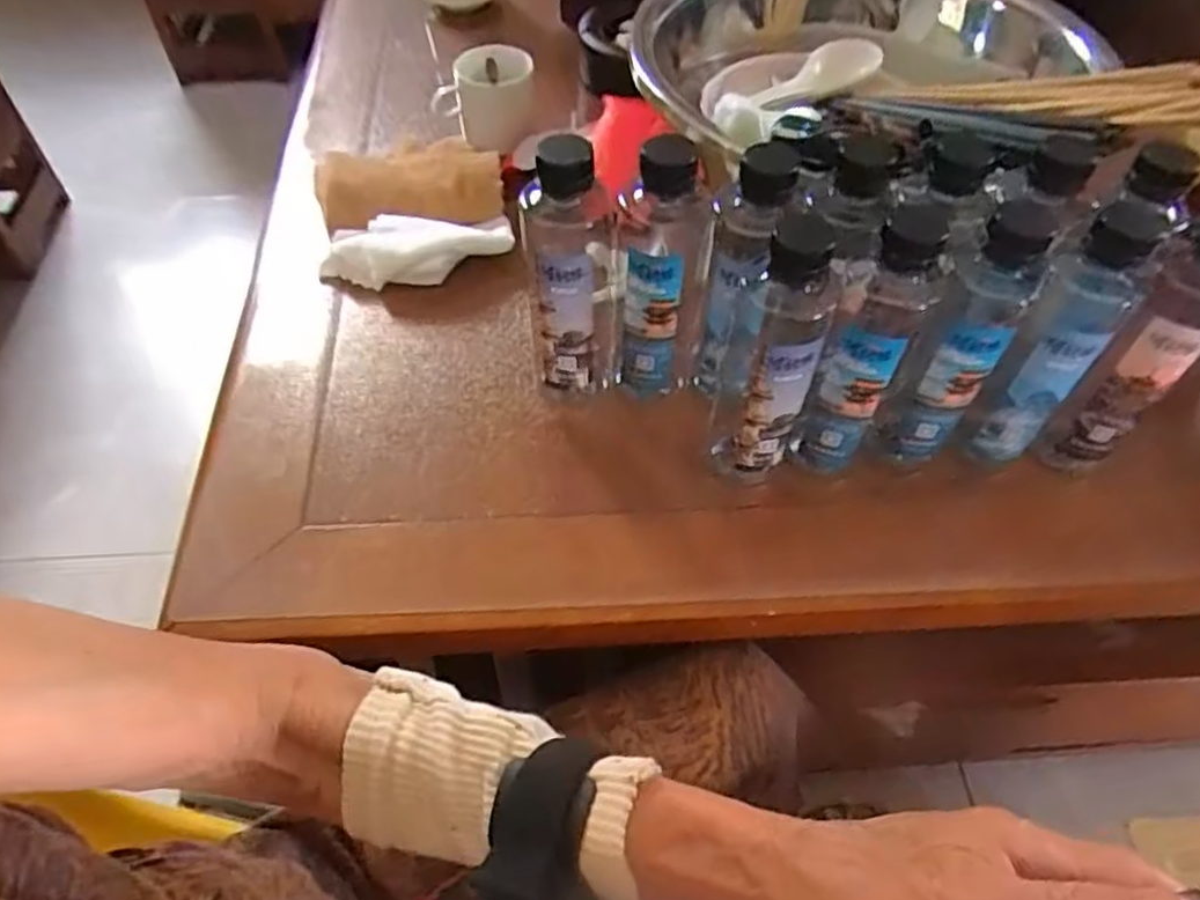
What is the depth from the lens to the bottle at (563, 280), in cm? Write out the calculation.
Edge pixels: (559, 131), (586, 393)
Real size parallel to the image plane ≈ 16.8 cm
Apparent size = √((586 − 559)² + (393 − 131)²) = 263 px
Focal length ≈ 780 px
Depth = focal length × real size / apparent size = 780 × 16.8 / 263 = 49.8 cm
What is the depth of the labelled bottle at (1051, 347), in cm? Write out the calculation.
Edge pixels: (1146, 206), (983, 462)
Real size parallel to the image plane ≈ 18.1 cm
Apparent size = √((1146 − 983)² + (462 − 206)²) = 303 px
Depth = focal length × real size / apparent size = 780 × 18.1 / 303 = 46.6 cm
